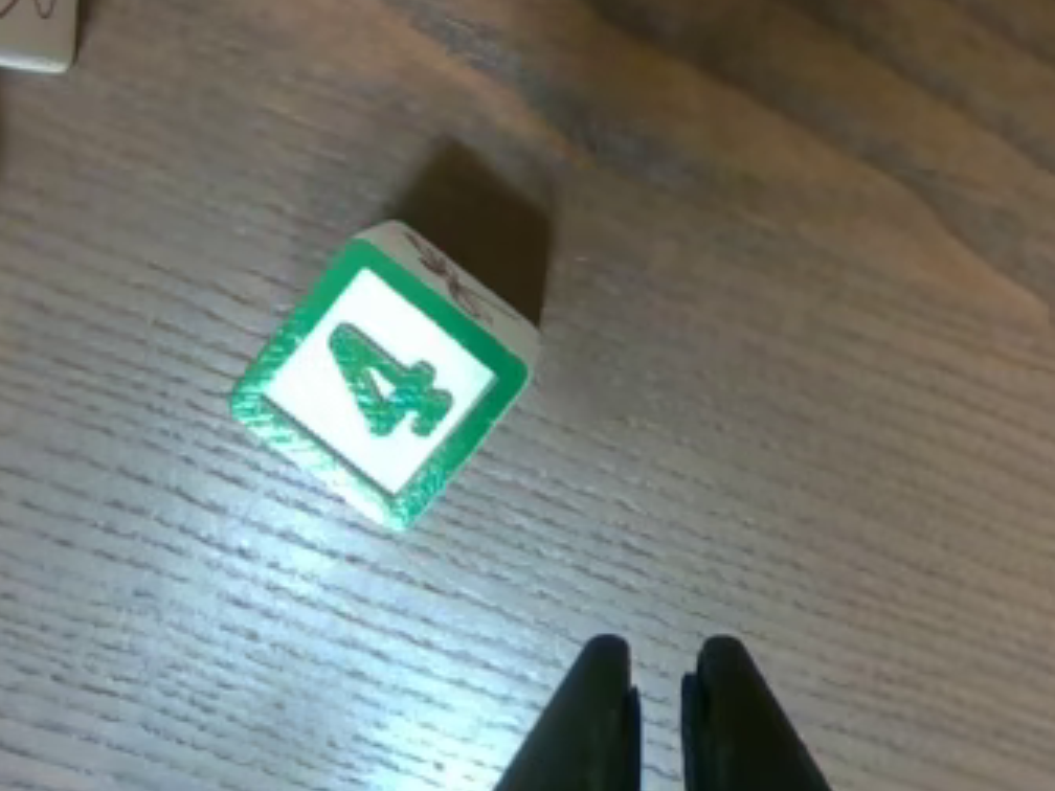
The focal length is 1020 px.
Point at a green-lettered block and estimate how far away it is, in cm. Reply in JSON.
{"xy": [384, 381], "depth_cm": 13.4}
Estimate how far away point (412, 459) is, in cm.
13.7
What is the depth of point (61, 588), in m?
0.166
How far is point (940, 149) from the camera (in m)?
0.165
